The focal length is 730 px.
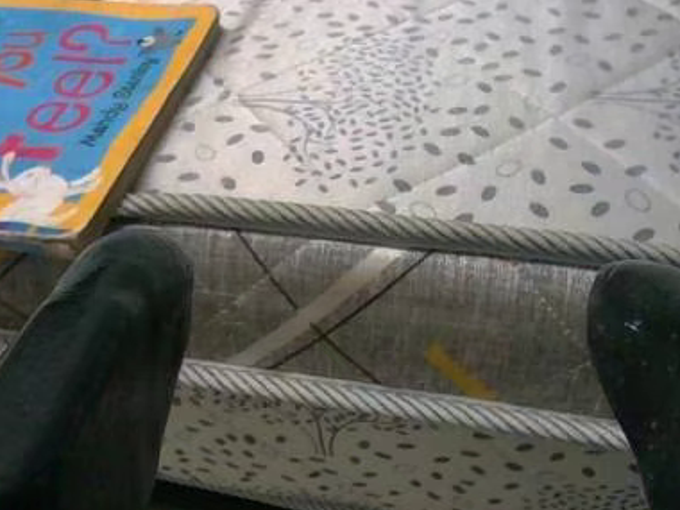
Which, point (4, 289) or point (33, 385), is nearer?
point (33, 385)

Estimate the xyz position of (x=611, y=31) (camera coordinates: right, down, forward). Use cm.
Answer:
(12.7, -10.4, 33.6)

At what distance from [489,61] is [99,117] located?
0.17 metres

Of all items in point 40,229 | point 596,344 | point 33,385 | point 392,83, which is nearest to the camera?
point 33,385

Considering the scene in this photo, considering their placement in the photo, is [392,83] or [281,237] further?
[392,83]

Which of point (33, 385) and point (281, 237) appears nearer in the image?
point (33, 385)

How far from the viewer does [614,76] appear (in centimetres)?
31.3

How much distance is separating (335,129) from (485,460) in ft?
0.50

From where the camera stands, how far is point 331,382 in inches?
11.39

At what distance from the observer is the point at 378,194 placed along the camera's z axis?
10.91 inches

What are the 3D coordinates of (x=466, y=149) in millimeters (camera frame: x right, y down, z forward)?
(51, -42, 289)

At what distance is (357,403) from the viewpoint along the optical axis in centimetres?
28.7

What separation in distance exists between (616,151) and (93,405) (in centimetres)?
25.9

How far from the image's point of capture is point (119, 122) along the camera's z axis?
11.89 inches

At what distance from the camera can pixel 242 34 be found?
35.9 cm

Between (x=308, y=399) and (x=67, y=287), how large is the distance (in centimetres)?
22.0

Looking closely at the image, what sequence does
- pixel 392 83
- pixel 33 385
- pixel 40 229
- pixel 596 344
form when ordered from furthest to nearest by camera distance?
pixel 392 83
pixel 40 229
pixel 596 344
pixel 33 385

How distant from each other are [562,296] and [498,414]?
5.5cm

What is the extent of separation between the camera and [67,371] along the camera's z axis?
0.07m

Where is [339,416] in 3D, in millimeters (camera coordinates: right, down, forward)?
(0, 67, 304)

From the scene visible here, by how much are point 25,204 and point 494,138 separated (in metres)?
0.18

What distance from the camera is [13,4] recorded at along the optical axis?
1.235 feet

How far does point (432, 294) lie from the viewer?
0.26 metres
